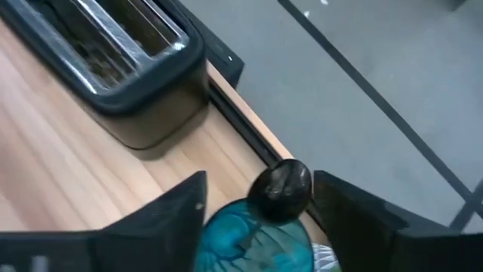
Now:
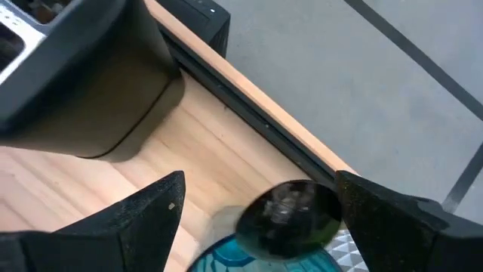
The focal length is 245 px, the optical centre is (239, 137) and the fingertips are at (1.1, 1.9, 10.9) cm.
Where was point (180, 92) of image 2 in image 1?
[205, 116]
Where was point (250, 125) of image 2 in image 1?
[254, 148]
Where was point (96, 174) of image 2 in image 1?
[127, 168]
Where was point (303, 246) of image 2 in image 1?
[286, 215]
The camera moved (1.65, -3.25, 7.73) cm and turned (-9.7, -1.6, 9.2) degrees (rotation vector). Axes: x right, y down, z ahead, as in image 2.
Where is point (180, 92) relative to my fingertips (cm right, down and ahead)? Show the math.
Same point in image 1: (205, 116)
Lens distortion: small
Without the rotation = (205, 116) rotated by (9.7, 1.6, -9.2) degrees = (205, 79)
Disparity in x = 205 - 180 = 25 px
Pixels from centre = 205 - 239 = -34 px
Depth = (focal length * move right - pixels from centre * move ahead) / disparity = (245 * 1.65 - (-34) * 7.73) / 25 = (404.25 - (-262.82)) / 25 = 667.07 / 25 = 26.7 cm
Right of the camera = (x - centre x) * depth / focal length = (180 - 239) * 26.7 / 245 = -6.4 cm
Down from the camera = (y - centre y) * depth / focal length = (92 - 137) * 26.7 / 245 = -4.9 cm
From the fingertips = (right, down, depth) - fingertips = (-6.4, -4.9, 26.7) - (1.1, 1.9, 10.9) = (-7.5, -6.8, 15.8) cm
Between the fingers? no
